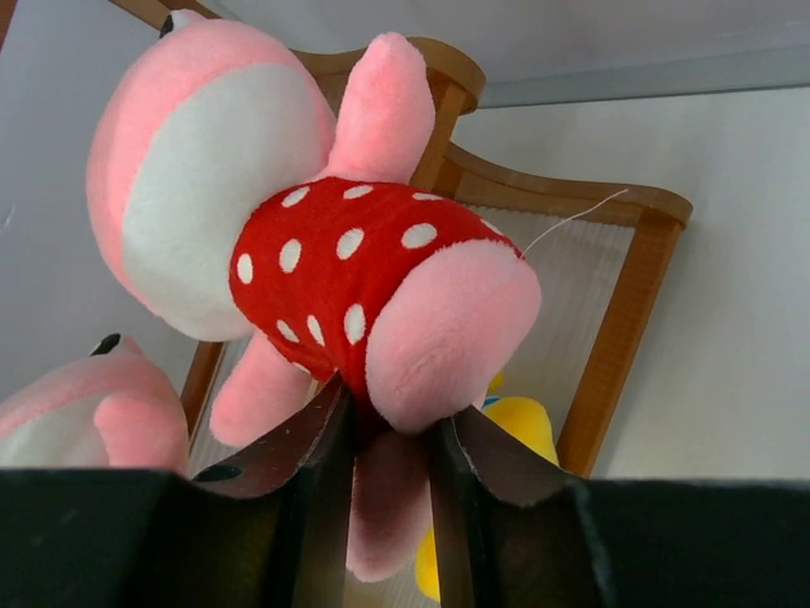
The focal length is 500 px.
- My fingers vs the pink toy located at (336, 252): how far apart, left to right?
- 12 millimeters left.
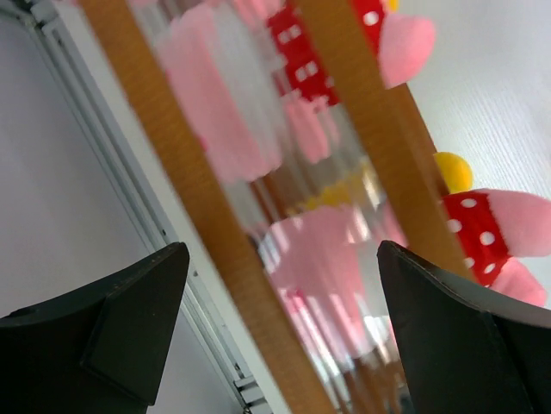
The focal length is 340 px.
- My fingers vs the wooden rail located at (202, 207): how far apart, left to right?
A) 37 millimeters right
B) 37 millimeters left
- B) 37 millimeters left
